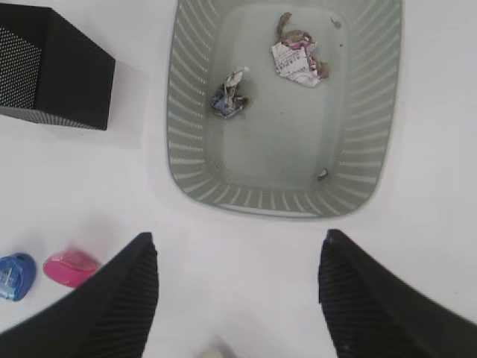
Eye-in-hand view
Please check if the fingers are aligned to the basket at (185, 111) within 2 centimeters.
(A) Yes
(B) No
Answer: (B)
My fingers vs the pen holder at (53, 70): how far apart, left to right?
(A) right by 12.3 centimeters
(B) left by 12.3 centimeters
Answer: (B)
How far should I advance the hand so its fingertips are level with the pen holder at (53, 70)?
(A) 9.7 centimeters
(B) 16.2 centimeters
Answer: (B)
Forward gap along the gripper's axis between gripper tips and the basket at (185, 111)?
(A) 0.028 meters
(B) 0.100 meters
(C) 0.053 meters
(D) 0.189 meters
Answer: (D)
